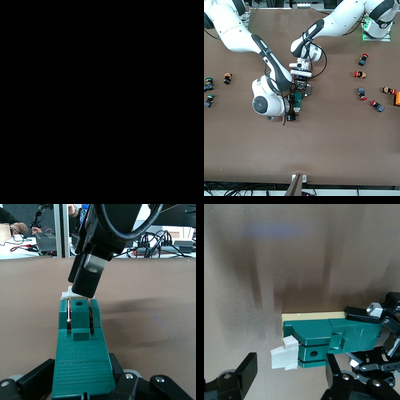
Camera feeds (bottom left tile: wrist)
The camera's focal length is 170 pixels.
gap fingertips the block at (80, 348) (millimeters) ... 40
